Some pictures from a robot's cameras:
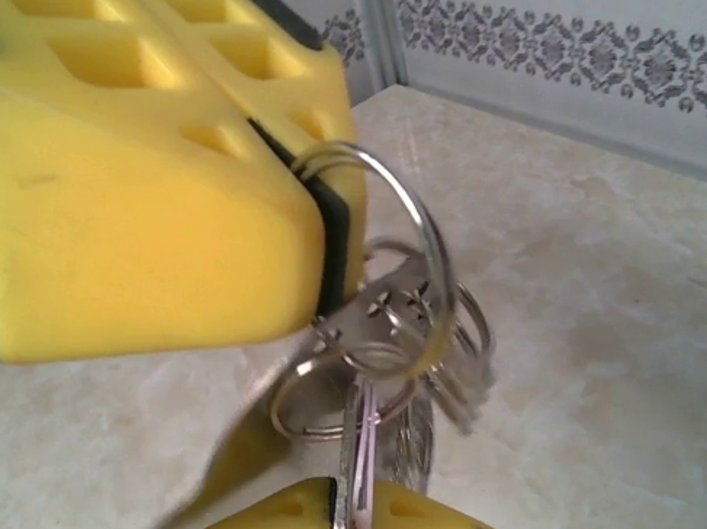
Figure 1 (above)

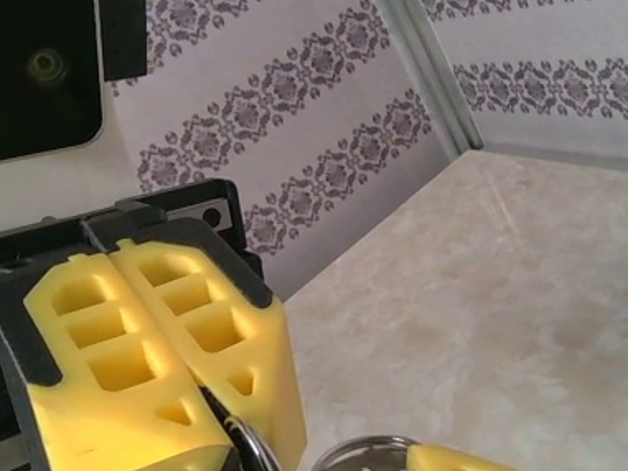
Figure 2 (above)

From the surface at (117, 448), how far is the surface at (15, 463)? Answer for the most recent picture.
Between the surface at (117, 448) and the surface at (15, 463), the distance is 3.2 inches.

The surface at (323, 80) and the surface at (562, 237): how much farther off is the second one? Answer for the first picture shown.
The depth gap between the surface at (323, 80) and the farther surface at (562, 237) is 16.6 inches.

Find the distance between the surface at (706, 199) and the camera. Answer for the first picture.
Looking through the camera, the surface at (706, 199) is about 19.2 inches away.

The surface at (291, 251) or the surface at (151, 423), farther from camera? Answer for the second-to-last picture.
Of the surface at (291, 251) and the surface at (151, 423), the more distant from the viewpoint is the surface at (151, 423).

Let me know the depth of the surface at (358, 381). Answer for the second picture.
Measured from the camera, the surface at (358, 381) is 23.7 inches away.

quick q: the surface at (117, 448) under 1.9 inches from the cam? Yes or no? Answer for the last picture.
no

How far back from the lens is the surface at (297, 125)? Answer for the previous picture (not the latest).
Seen from the camera, the surface at (297, 125) lies at a depth of 2.5 inches.

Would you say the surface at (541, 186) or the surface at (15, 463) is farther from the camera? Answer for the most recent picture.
Looking at the surface at (541, 186) and the surface at (15, 463), the one further back is the surface at (541, 186).

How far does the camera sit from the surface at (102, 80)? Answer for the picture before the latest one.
The surface at (102, 80) appears at a camera distance of 2.5 inches.

